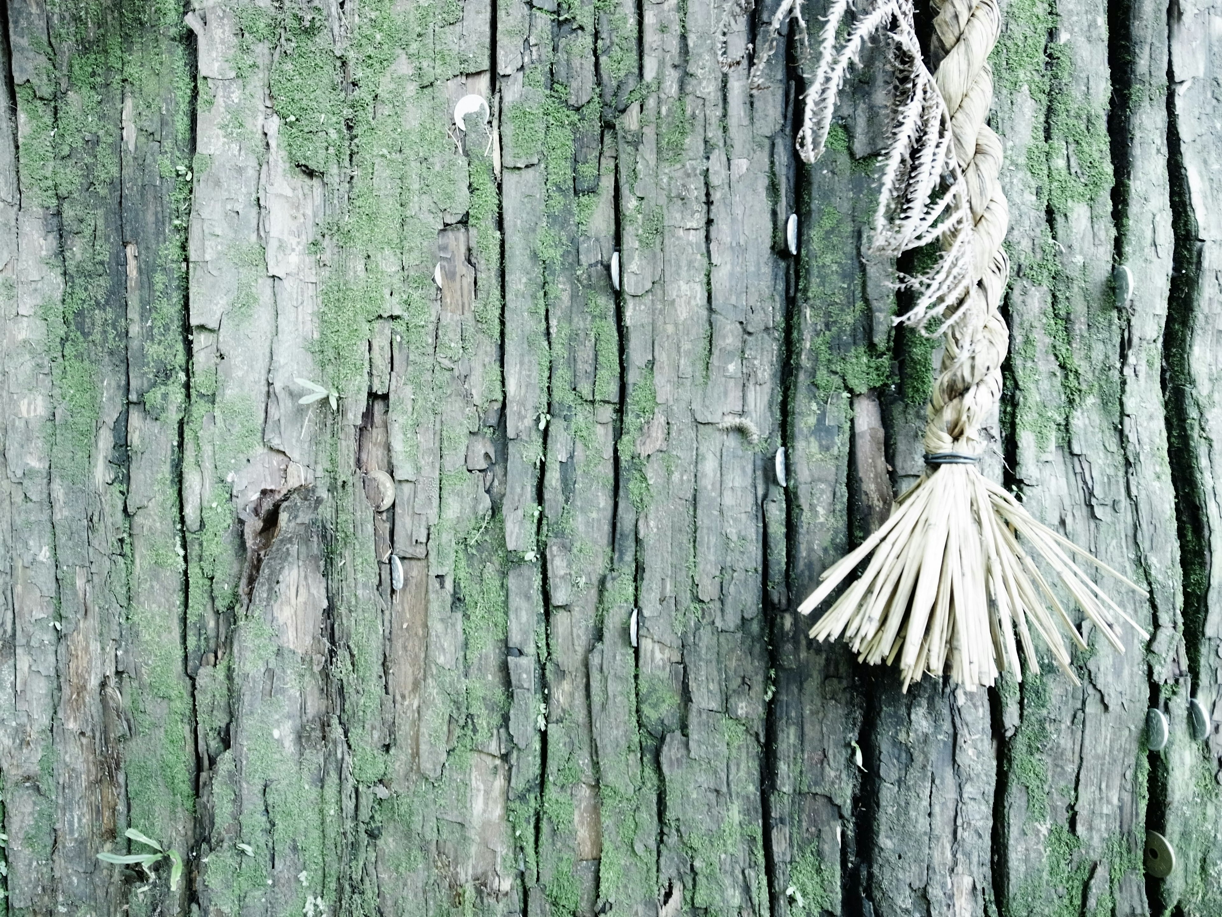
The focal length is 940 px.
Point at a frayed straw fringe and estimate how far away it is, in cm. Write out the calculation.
Position in the image: (962, 587)
Edges: (813, 592), (1145, 592)
Size in pixels = 1145 - 813 = 332 px
Physical size ~ 17.3 cm
Depth = focal length * physical size / size in pixels = 940 * 17.3 / 332 = 49.0 cm
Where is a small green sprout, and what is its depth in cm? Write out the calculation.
Position in the image: (147, 857)
Edges: (99, 854), (181, 868)
Size in pixels = sqrt((181 - 99)**2 + (868 - 854)**2) = 83 px
Physical size ~ 5.1 cm
Depth = focal length * physical size / size in pixels = 940 * 5.1 / 83 = 57.8 cm
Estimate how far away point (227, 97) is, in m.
0.583
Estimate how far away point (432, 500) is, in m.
0.576
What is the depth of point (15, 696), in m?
0.605
